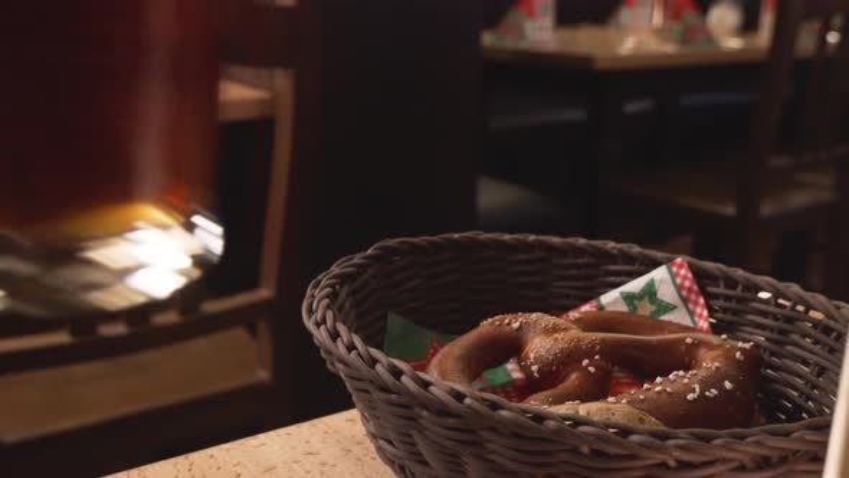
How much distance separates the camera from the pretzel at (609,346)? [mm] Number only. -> 634
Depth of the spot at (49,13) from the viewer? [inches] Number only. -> 28.1
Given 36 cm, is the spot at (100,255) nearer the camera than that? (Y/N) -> N
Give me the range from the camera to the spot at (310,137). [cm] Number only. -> 86.7
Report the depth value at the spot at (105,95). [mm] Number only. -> 742
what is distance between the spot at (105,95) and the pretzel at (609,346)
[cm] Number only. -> 30.9
